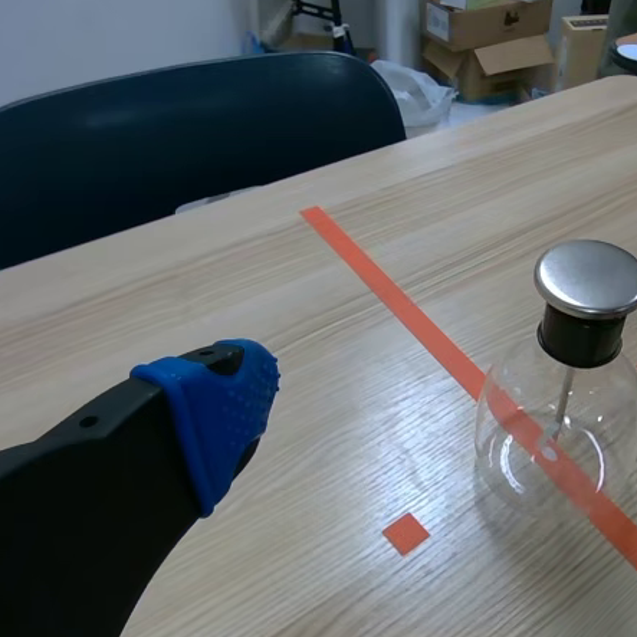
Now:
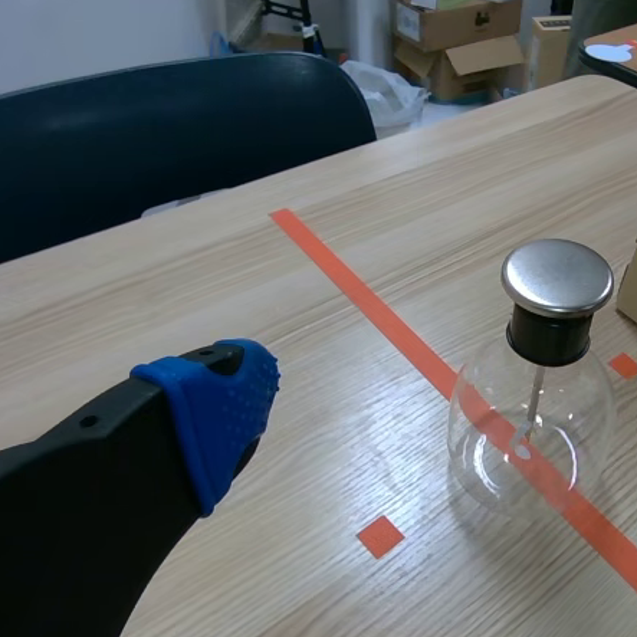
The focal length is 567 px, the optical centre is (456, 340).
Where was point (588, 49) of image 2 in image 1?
[620, 49]
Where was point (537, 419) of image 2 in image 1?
[565, 420]
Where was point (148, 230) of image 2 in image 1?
[181, 226]
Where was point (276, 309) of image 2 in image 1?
[306, 306]
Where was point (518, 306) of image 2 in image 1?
[550, 307]
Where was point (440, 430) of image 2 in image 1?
[467, 429]
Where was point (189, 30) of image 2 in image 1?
[223, 31]
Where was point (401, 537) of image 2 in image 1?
[427, 534]
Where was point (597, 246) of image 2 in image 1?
[630, 247]
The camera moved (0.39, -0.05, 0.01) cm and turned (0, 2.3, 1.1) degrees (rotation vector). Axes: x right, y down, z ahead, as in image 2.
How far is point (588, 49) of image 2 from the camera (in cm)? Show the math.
Match in image 1: (620, 49)
Lens distortion: small
Corrected for the turn = (620, 49) rotated by (0, -2.3, -1.1) degrees = (590, 49)
Disparity in x = 590 - 588 = 2 px, too small to triangulate
Depth ~ 84.3 cm
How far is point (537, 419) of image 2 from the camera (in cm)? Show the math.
Match in image 1: (565, 420)
Lens distortion: small
Corrected for the turn = (565, 420) rotated by (0, -2.3, -1.1) degrees = (543, 418)
Disparity in x = 543 - 537 = 6 px, too small to triangulate
Depth ~ 28.6 cm
